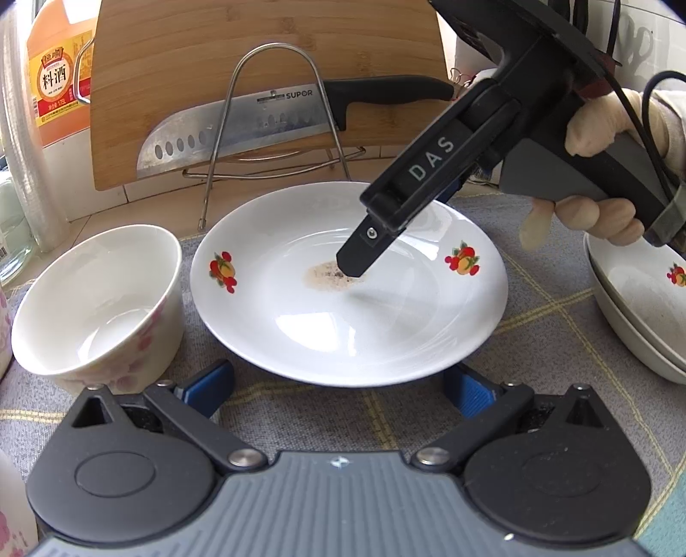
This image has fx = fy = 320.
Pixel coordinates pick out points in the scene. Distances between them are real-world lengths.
Q1. Work out how far the point at column 286, row 408 is from the point at column 281, row 66.
A1. 10.1 inches

Q2. Work out how far the point at column 182, row 158 is from the point at column 595, row 336.
A2. 13.2 inches

Q3. Work out how far the point at column 404, row 302 is from the point at column 128, row 194.
A3. 13.1 inches

